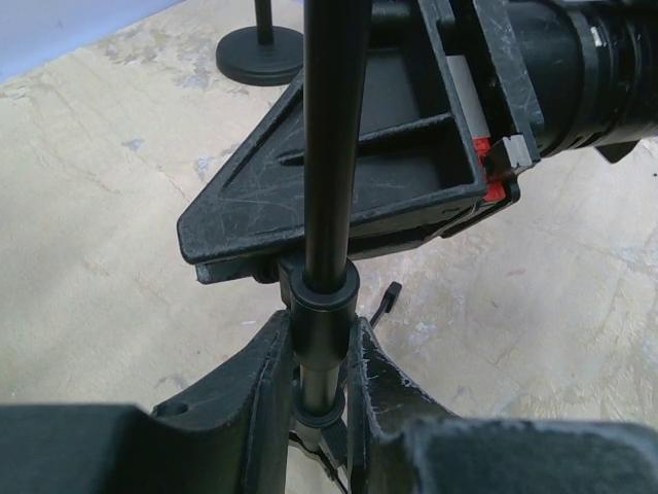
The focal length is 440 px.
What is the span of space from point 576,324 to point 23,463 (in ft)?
1.06

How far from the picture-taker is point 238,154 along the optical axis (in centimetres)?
11.8

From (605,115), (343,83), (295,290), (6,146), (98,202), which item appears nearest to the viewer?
(343,83)

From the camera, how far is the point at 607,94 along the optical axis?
0.484 ft

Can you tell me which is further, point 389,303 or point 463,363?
point 389,303

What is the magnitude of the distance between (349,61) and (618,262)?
1.107ft

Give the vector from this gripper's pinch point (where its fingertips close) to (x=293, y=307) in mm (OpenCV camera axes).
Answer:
(-7, -10, -30)

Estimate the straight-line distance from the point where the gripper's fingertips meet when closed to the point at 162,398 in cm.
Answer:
15.1

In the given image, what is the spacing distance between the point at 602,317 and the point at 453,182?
0.24 meters

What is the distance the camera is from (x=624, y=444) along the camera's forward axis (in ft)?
0.10

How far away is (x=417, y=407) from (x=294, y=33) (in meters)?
0.51

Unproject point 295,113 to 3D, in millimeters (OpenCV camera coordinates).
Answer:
(-9, -37, 123)

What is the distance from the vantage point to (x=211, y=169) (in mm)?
377

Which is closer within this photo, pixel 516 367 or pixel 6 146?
pixel 516 367

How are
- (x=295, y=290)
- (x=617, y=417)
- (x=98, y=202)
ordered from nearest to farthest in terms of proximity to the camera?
(x=295, y=290) < (x=617, y=417) < (x=98, y=202)

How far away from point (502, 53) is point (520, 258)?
9.27 inches

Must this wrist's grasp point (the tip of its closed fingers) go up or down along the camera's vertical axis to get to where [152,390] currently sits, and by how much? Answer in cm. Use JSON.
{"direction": "down", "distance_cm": 5.6}

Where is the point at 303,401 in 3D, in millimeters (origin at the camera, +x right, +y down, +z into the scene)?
(-9, 54, 153)

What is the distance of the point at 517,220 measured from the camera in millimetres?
351

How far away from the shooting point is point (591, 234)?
0.34 metres

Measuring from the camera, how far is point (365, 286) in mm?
305

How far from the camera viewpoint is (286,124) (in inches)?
4.81

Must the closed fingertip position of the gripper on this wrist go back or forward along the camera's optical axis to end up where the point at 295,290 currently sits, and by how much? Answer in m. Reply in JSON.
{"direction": "back", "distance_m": 0.034}

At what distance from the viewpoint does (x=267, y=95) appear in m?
0.45

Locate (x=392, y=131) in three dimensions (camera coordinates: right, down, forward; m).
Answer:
(0.017, -0.031, 0.119)

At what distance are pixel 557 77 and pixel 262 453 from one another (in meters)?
0.14

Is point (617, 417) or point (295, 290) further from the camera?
point (617, 417)
